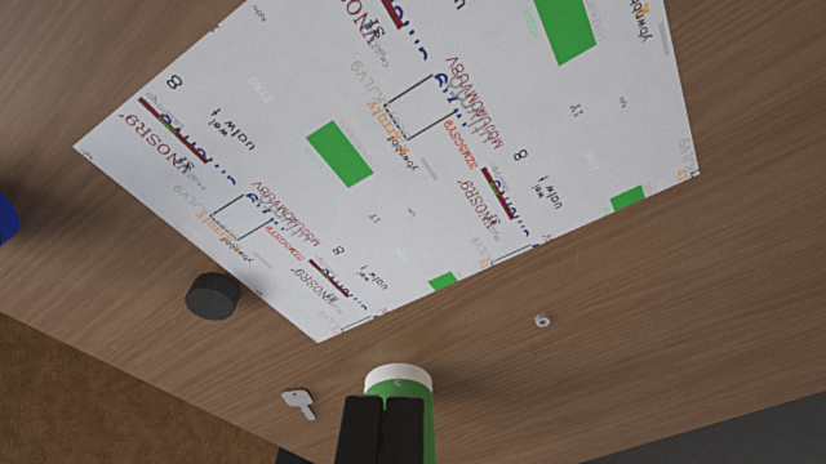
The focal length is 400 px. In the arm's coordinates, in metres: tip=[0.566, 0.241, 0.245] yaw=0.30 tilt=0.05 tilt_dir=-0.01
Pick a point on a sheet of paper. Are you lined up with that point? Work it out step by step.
Sheet of paper: at (399, 141)
Where the gripper would land: (394, 158)
Gap right in the image ≈ 0.002 m
Gap up in the image ≈ 0.011 m
Image right, in the arm's axes = (cos(yaw), sin(yaw)) = (cos(0.30), sin(0.30)) = (0.955, 0.296)
Image up, in the arm's axes = (-sin(yaw), cos(yaw)) = (-0.296, 0.955)
Move = gap right × image right + gap up × image up = 0.002 × (0.955, 0.296) + 0.011 × (-0.296, 0.955) = (-0.001, 0.011) m
Goal = tip + move = (0.566, 0.241) + (-0.001, 0.011) = (0.565, 0.252) m
Distance to move = √((-0.001)² + 0.011²) = 0.011 m
Lined up (within 0.02 m)? 0.011 < 0.02, so yes
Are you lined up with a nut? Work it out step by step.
Nut: at (542, 320)
Where the gripper would land: (394, 158)
Gap right in the image ≈ 0.114 m
Gap up in the image ≈ -0.145 m
Image right, in the arm's axes = (cos(yaw), sin(yaw)) = (cos(0.30), sin(0.30)) = (0.955, 0.296)
Image up, in the arm's axes = (-sin(yaw), cos(yaw)) = (-0.296, 0.955)
Move = gap right × image right + gap up × image up = 0.114 × (0.955, 0.296) + (-0.145) × (-0.296, 0.955) = (0.152, -0.105) m
Goal = tip + move = (0.566, 0.241) + (0.152, -0.105) = (0.718, 0.136) m
Distance to move = √(0.152² + (-0.105)²) = 0.185 m
Lined up (within 0.02 m)? 0.185 ≥ 0.02, so no
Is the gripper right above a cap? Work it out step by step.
Cap: at (213, 297)
Where the gripper would land: (394, 158)
Gap right in the image ≈ -0.127 m
Gap up in the image ≈ -0.096 m
Image right, in the arm's axes = (cos(yaw), sin(yaw)) = (cos(0.30), sin(0.30)) = (0.955, 0.296)
Image up, in the arm's axes = (-sin(yaw), cos(yaw)) = (-0.296, 0.955)
Move = gap right × image right + gap up × image up = -0.127 × (0.955, 0.296) + (-0.096) × (-0.296, 0.955) = (-0.093, -0.129) m
Goal = tip + move = (0.566, 0.241) + (-0.093, -0.129) = (0.473, 0.112) m
Distance to move = √((-0.093)² + (-0.129)²) = 0.159 m
Lined up (within 0.02 m)? 0.159 ≥ 0.02, so no
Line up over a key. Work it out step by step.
Key: at (300, 400)
Where the gripper would land: (394, 158)
Gap right in the image ≈ -0.097 m
Gap up in the image ≈ -0.250 m
Image right, in the arm's axes = (cos(yaw), sin(yaw)) = (cos(0.30), sin(0.30)) = (0.955, 0.296)
Image up, in the arm's axes = (-sin(yaw), cos(yaw)) = (-0.296, 0.955)
Move = gap right × image right + gap up × image up = -0.097 × (0.955, 0.296) + (-0.250) × (-0.296, 0.955) = (-0.019, -0.267) m
Goal = tip + move = (0.566, 0.241) + (-0.019, -0.267) = (0.547, -0.026) m
Distance to move = √((-0.019)² + (-0.267)²) = 0.268 m
Already lined up (within 0.02 m)? 0.268 ≥ 0.02, so no
